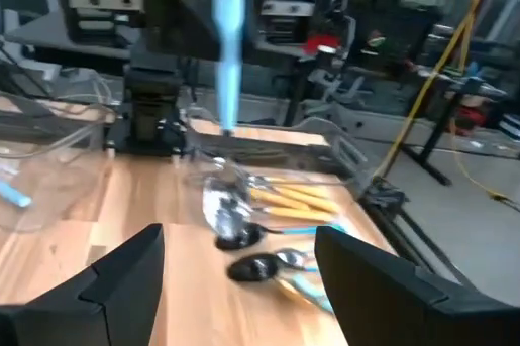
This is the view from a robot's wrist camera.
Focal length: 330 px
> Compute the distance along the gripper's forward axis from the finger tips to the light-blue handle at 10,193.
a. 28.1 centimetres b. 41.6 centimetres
a. 28.1 centimetres
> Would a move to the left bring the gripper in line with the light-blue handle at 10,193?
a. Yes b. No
a. Yes
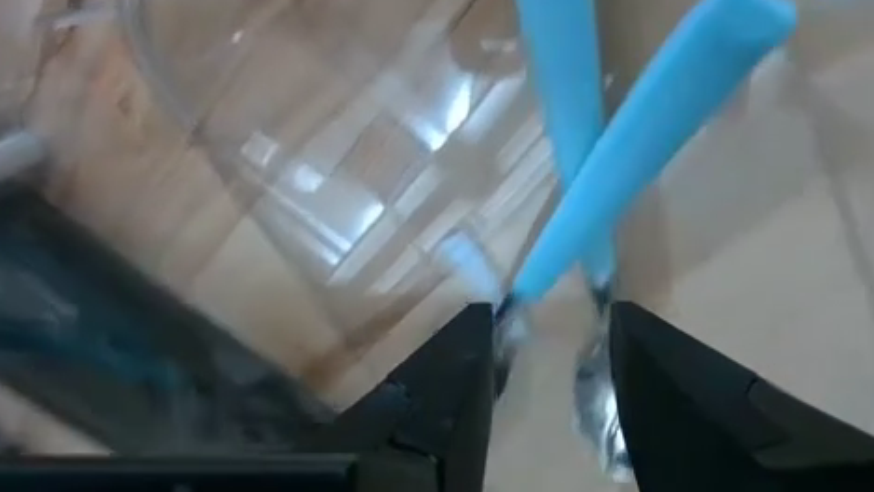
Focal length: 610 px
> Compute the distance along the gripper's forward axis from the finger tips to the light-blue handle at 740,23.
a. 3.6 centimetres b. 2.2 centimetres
a. 3.6 centimetres
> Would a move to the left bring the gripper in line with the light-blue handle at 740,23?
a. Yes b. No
b. No
